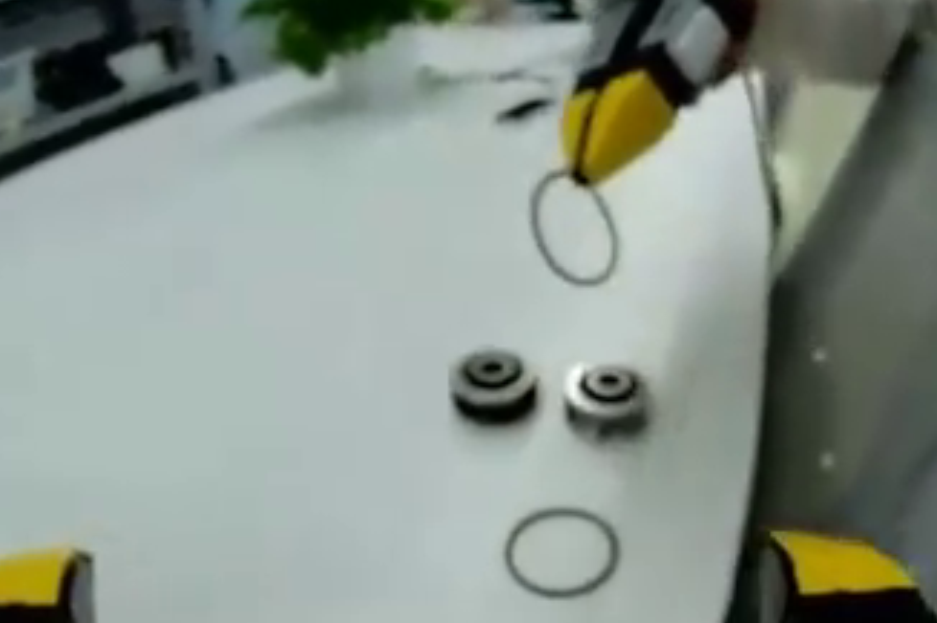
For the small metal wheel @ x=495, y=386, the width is 4.0 cm.
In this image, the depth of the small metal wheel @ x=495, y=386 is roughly 29.0 cm.
